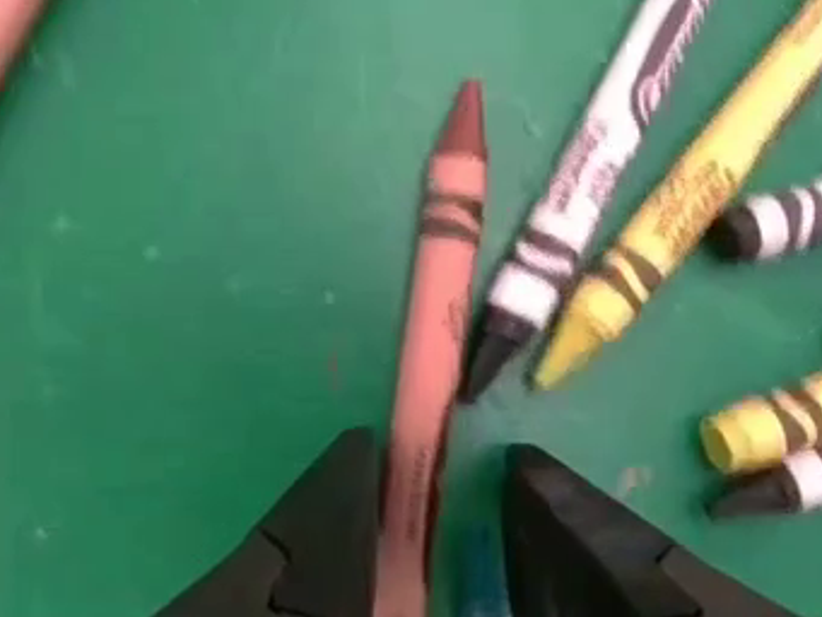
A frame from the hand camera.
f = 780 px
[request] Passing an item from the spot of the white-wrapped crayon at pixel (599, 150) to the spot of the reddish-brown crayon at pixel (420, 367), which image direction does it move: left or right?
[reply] left
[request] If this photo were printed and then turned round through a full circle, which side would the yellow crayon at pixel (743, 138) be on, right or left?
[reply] right
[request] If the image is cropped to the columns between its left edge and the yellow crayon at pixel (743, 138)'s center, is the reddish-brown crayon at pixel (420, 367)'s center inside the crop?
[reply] yes
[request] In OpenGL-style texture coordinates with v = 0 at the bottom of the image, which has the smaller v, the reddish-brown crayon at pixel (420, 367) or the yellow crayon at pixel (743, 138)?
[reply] the reddish-brown crayon
